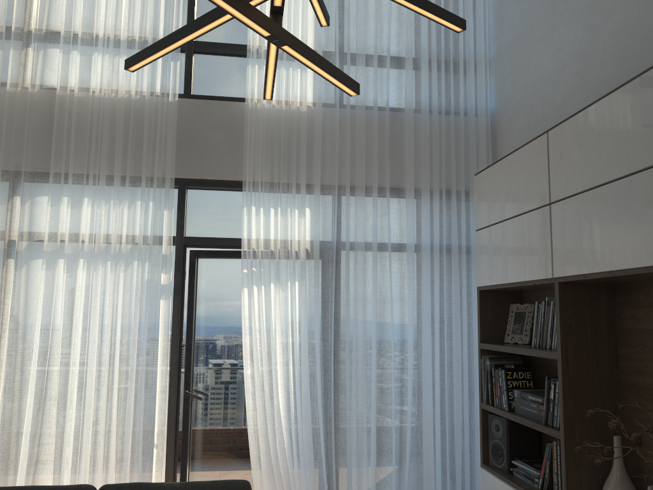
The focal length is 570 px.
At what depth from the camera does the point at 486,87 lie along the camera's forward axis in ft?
14.6

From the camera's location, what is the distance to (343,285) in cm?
410

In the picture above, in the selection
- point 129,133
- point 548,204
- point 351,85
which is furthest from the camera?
point 129,133

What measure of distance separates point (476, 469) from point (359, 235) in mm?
1883

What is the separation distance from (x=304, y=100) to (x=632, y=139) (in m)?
2.42

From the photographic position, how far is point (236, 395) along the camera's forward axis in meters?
4.31

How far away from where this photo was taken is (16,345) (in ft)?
12.2

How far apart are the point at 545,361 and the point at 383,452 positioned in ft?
4.22

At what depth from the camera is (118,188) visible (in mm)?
3961

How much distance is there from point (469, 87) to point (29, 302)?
3.60 metres

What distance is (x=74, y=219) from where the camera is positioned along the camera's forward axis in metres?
3.88

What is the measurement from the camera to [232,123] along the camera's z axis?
4301 mm

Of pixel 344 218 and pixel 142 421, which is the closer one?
pixel 142 421

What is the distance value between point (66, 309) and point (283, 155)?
1823mm

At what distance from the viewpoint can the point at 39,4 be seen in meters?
4.07

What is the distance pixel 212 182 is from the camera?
14.1 ft

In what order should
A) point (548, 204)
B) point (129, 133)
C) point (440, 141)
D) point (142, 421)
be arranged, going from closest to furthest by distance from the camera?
1. point (548, 204)
2. point (142, 421)
3. point (129, 133)
4. point (440, 141)

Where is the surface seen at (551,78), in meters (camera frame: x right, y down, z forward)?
(1.45, -1.07, 3.64)

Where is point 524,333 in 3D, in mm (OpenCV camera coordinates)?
(1294, 577, 3697)

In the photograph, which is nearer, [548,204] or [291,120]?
[548,204]

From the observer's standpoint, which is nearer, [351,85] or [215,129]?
[351,85]

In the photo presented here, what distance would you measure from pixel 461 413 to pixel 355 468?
0.85 metres

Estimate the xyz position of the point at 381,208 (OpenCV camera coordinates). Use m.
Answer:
(0.41, -0.28, 4.30)
